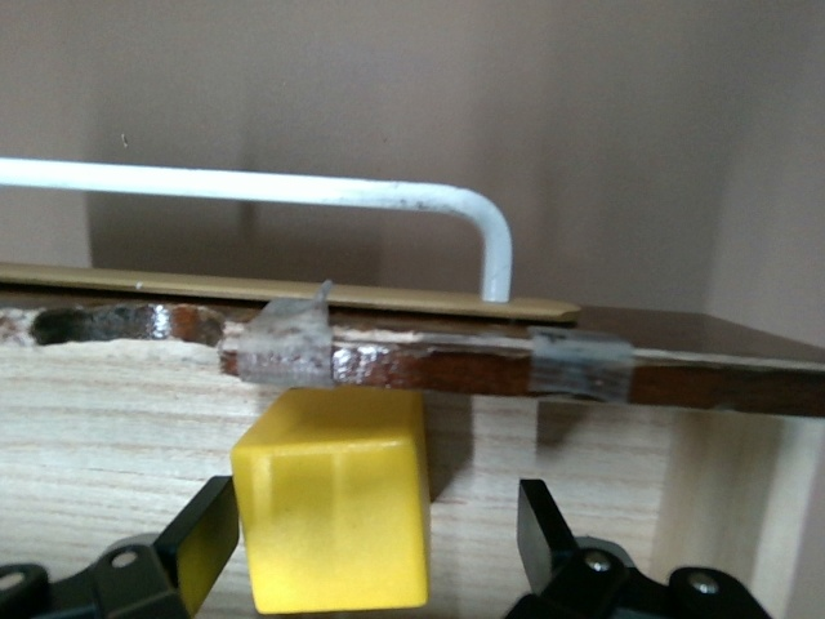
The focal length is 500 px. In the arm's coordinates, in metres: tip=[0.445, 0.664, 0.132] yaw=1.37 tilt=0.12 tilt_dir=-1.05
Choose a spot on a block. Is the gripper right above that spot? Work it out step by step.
Block: at (335, 517)
Going straight down, the gripper lands at: (382, 493)
Offset right in the picture ≈ -0.008 m
Offset up in the picture ≈ 0.013 m, ignoring height (the point only appears below the landing spot because of the viewpoint)
Picture right, in the arm's axes = (cos(yaw), sin(yaw)) = (cos(1.37), sin(1.37)) = (0.199, 0.980)
Picture up, in the arm's axes = (-sin(yaw), cos(yaw)) = (-0.980, 0.199)
Move = offset right × picture right + offset up × picture up = -0.008 × (0.199, 0.980) + 0.013 × (-0.980, 0.199) = (-0.014, -0.005) m
Goal = tip + move = (0.445, 0.664) + (-0.014, -0.005) = (0.431, 0.659) m
Distance to move = √((-0.014)² + (-0.005)²) = 0.015 m
Lined up (within 0.02 m)? 0.015 < 0.02, so yes
